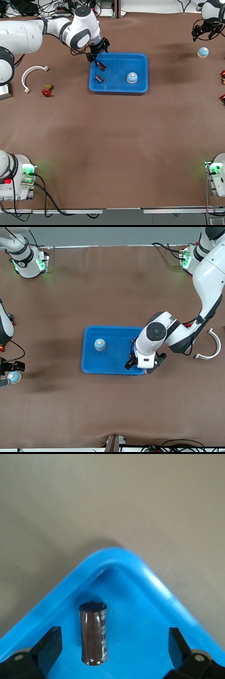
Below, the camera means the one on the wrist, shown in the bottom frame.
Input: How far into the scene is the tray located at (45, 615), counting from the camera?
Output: 169 millimetres.
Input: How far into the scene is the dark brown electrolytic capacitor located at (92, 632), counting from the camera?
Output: 188 millimetres.
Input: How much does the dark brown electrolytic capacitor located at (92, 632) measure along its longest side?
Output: 68 millimetres.
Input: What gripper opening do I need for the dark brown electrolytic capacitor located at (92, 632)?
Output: 26 millimetres.
